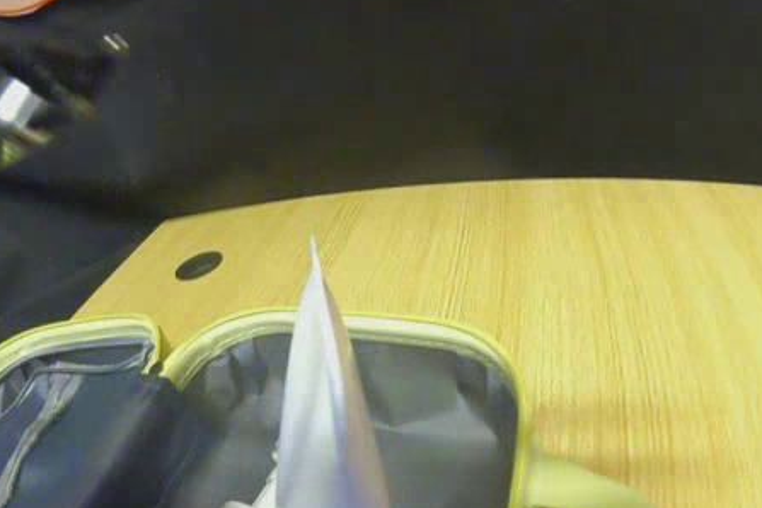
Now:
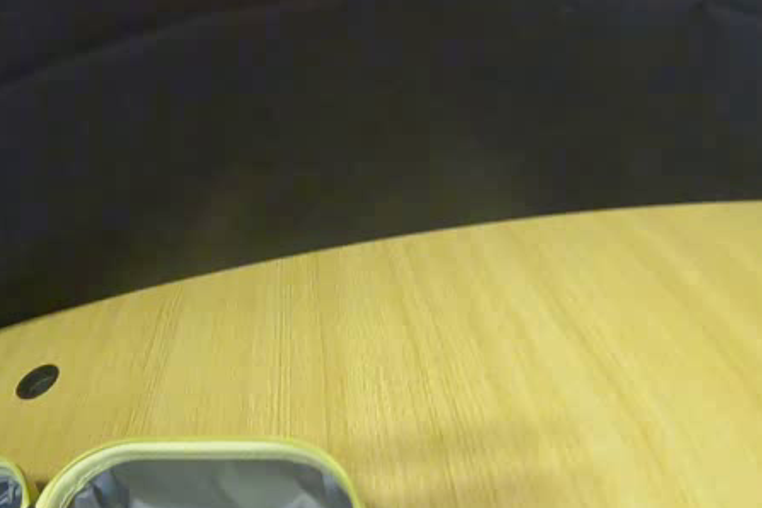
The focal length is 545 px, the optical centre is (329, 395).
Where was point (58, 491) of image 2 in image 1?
[191, 353]
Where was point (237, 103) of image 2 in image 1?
[443, 11]
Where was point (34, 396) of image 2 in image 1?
[192, 278]
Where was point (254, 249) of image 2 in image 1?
[449, 168]
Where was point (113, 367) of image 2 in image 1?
[279, 259]
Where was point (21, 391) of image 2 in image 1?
[180, 273]
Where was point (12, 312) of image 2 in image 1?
[189, 205]
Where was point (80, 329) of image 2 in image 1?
[253, 223]
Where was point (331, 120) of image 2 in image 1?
[539, 39]
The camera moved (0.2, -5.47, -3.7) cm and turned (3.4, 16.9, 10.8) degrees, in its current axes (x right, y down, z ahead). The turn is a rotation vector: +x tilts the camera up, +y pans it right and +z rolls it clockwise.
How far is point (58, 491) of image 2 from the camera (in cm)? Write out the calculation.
Same point in image 1: (191, 353)
Lens distortion: too large to triangulate
Estimated depth ≈ 31.0 cm
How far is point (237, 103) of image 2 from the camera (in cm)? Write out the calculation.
Same point in image 1: (443, 11)
Lens distortion: too large to triangulate
Estimated depth ≈ 37.4 cm
